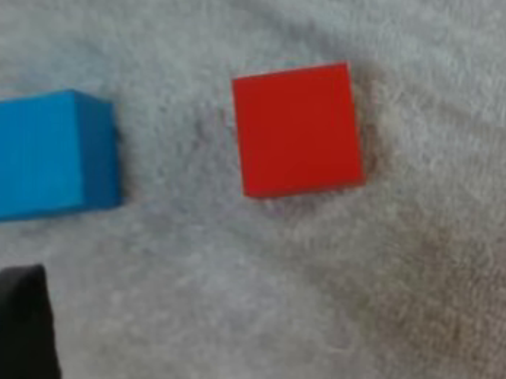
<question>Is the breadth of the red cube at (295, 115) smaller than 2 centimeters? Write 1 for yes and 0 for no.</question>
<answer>0</answer>
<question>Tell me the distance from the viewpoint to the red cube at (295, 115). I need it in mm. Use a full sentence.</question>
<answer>Relative to the camera, the red cube at (295, 115) sits at a depth of 286 millimeters.</answer>
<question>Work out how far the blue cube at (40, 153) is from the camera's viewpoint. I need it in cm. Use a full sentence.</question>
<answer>The distance from the camera to the blue cube at (40, 153) is 28.5 centimeters.</answer>
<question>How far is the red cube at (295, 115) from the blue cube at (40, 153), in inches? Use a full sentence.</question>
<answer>Measured point to point, the red cube at (295, 115) and the blue cube at (40, 153) are 3.2 inches apart.</answer>
